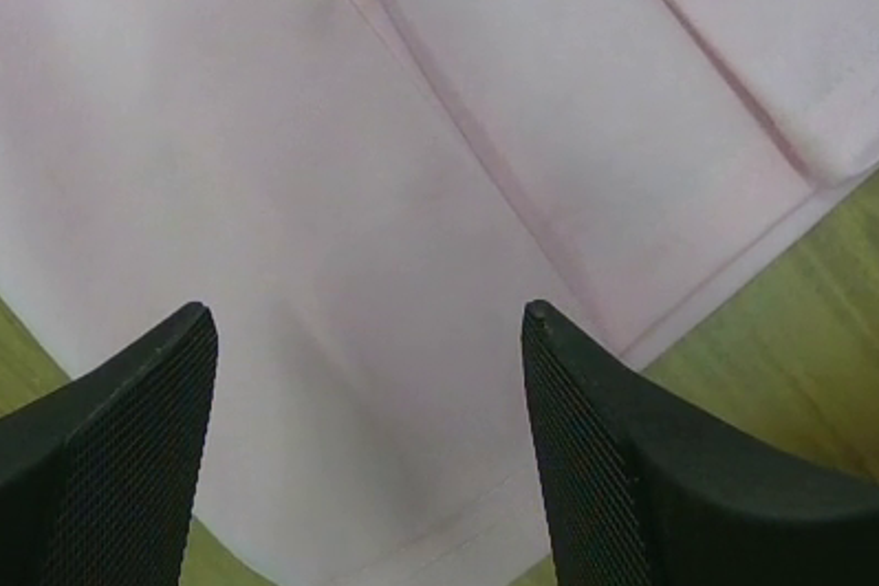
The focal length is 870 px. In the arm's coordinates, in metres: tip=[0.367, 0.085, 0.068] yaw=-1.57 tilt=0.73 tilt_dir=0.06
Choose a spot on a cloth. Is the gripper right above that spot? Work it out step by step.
Cloth: pixel (360, 12)
Where the gripper would land: (385, 261)
Offset right in the image ≈ -0.004 m
Offset up in the image ≈ 0.056 m
Image right, in the arm's axes = (cos(yaw), sin(yaw)) = (cos(-1.57), sin(-1.57)) = (0.001, -1.000)
Image up, in the arm's axes = (-sin(yaw), cos(yaw)) = (1.000, 0.001)
Move = offset right × image right + offset up × image up = -0.004 × (0.001, -1.000) + 0.056 × (1.000, 0.001) = (0.056, 0.004) m
Goal = tip + move = (0.367, 0.085) + (0.056, 0.004) = (0.423, 0.089) m
Length of the move = √(0.056² + 0.004²) = 0.056 m
Lined up (within 0.02 m)? 0.056 ≥ 0.02, so no
